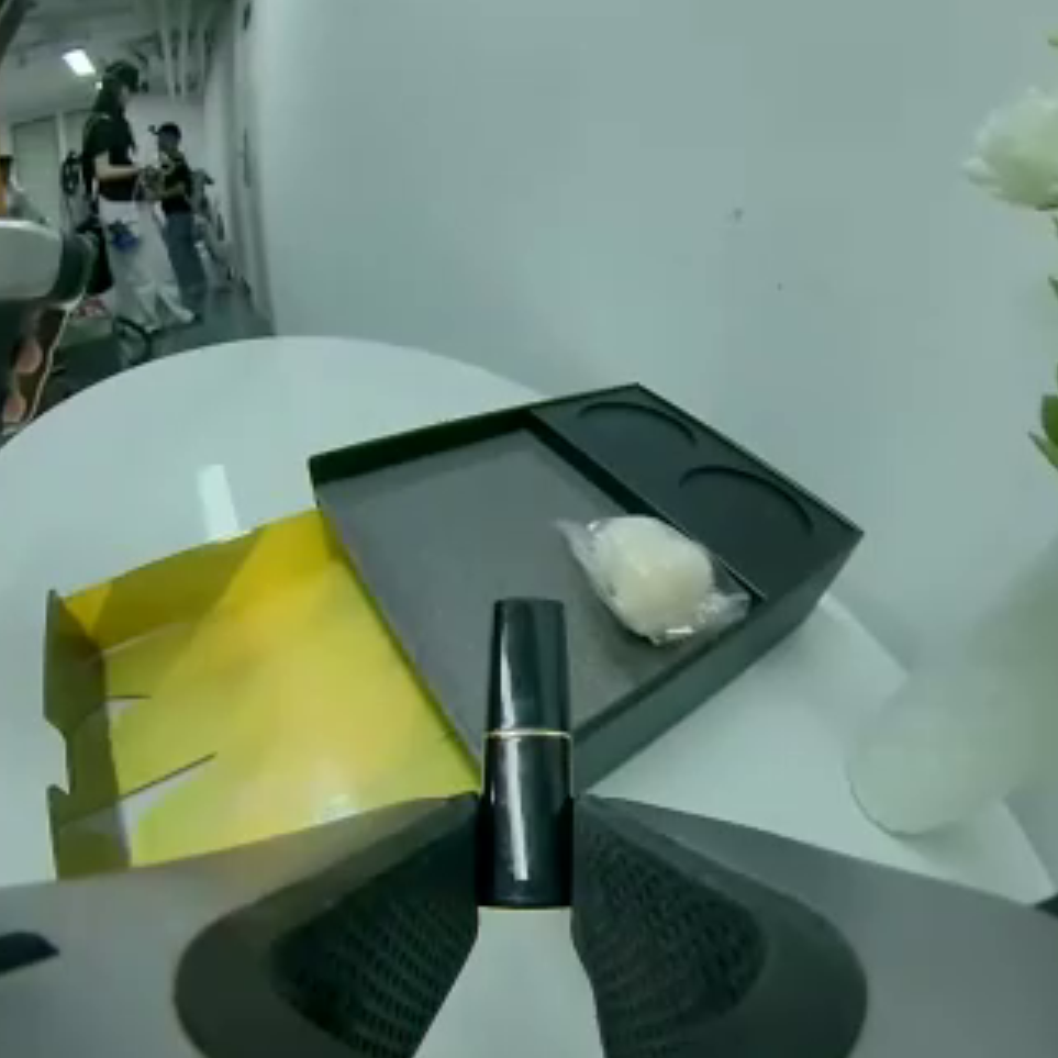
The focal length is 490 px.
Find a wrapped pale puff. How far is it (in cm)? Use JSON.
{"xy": [650, 575], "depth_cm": 18.8}
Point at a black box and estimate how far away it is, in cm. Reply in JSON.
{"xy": [472, 522], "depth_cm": 25.3}
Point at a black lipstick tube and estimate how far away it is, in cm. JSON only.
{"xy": [525, 730], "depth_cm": 11.9}
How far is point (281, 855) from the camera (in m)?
0.074
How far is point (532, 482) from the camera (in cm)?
28.3
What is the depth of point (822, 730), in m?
0.257
